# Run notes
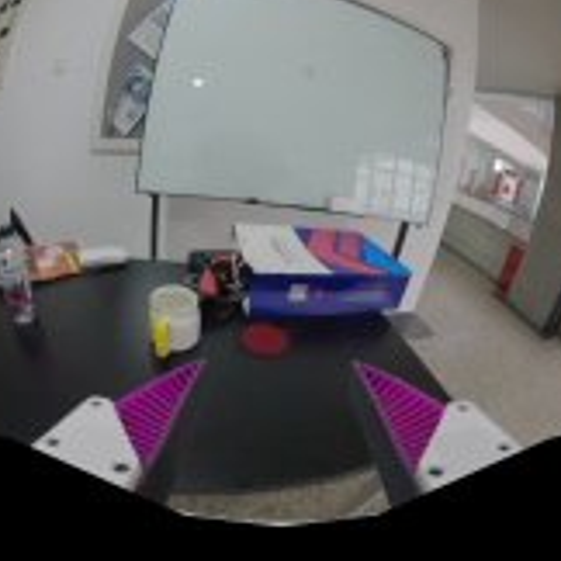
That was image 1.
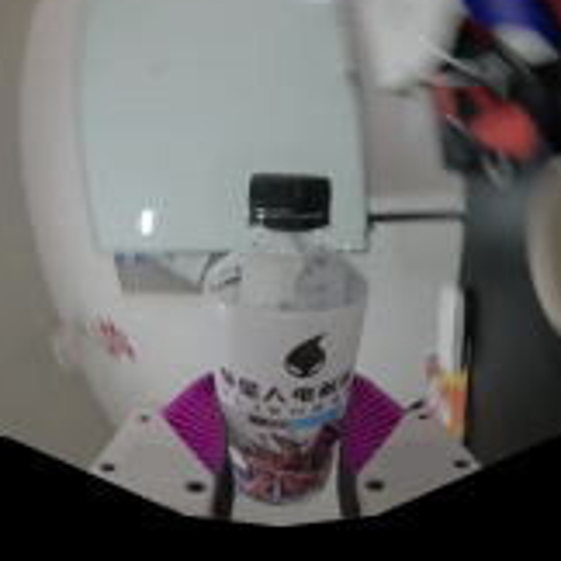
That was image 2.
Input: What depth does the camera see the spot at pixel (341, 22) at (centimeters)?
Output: Approx. 49.3 cm.
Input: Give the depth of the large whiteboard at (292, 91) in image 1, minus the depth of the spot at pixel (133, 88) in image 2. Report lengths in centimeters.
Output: 23.1 cm.
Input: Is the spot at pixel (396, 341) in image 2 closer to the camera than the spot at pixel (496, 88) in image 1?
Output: Yep.
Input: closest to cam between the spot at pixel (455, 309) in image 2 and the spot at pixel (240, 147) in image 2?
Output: The spot at pixel (455, 309) in image 2.
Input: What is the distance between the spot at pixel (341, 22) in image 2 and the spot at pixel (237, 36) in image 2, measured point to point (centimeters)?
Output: Approx. 25.9 cm.
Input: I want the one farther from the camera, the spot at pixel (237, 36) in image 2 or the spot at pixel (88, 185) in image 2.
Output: The spot at pixel (88, 185) in image 2.
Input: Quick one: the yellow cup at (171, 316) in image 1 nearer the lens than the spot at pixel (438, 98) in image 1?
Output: Yep.
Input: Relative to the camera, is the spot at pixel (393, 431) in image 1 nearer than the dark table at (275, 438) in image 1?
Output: Yep.
